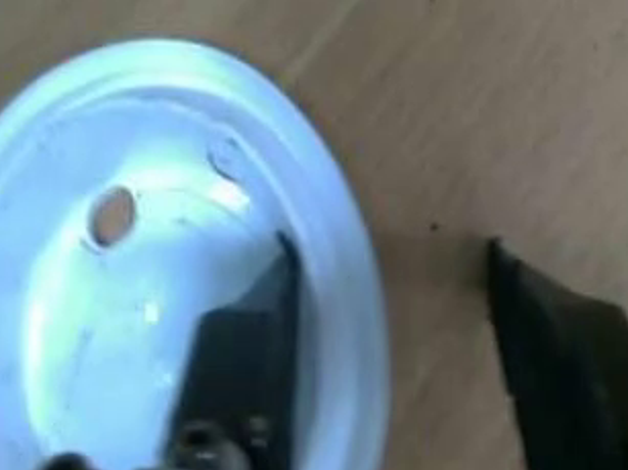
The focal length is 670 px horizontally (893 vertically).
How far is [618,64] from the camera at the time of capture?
5.31 inches

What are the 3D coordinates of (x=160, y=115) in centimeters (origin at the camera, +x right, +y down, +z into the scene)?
(-3.4, -2.0, 14.9)

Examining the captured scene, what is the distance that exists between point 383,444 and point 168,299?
54 millimetres

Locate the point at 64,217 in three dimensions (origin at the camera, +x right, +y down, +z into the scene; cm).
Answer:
(-5.7, -0.3, 15.4)

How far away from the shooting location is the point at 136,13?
15.4 centimetres

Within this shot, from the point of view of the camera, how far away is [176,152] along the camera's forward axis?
0.151m

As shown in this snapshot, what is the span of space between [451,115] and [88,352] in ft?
0.296

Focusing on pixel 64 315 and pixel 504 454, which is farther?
pixel 64 315

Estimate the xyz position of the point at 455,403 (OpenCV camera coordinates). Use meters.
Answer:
(0.029, 0.026, 0.132)

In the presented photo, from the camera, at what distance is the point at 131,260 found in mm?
152

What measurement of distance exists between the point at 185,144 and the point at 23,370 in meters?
0.055

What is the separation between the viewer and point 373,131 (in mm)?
142

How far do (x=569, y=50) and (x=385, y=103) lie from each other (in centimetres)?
3.9

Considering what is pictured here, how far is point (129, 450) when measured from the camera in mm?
145

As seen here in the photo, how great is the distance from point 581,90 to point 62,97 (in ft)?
0.368

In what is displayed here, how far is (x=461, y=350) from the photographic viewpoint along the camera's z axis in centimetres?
13.4

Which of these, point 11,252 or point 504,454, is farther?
point 11,252

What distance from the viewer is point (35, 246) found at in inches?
6.06

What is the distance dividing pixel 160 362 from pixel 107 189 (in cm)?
3.3

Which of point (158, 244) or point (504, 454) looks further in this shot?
point (158, 244)

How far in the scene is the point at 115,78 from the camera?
149 millimetres
